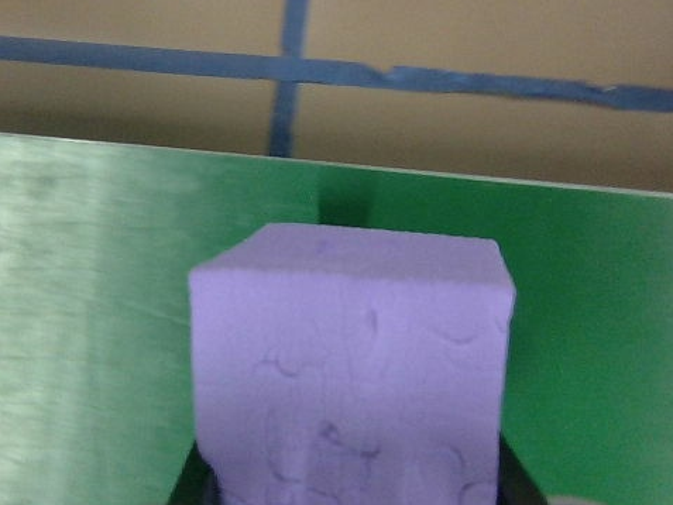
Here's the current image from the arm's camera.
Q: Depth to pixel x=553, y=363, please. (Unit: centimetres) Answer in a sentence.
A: Seen from the camera, pixel x=553, y=363 lies at a depth of 20.9 cm.
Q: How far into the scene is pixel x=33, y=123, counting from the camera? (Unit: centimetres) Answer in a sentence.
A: Pixel x=33, y=123 appears at a camera distance of 26.6 cm.
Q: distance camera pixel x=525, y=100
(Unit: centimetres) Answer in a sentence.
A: The image puts pixel x=525, y=100 at a depth of 26.9 cm.
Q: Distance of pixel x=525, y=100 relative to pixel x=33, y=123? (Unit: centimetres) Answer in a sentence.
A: The distance of pixel x=33, y=123 from pixel x=525, y=100 is about 20.5 cm.
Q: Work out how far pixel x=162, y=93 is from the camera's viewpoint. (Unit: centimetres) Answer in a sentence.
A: Along the camera's viewing axis, pixel x=162, y=93 is 26.6 cm out.
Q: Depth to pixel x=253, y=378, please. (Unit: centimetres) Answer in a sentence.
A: The depth of pixel x=253, y=378 is 13.0 cm.
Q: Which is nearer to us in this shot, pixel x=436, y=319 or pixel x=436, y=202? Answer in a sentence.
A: The nearer to the camera, of pixel x=436, y=319 and pixel x=436, y=202, is pixel x=436, y=319.
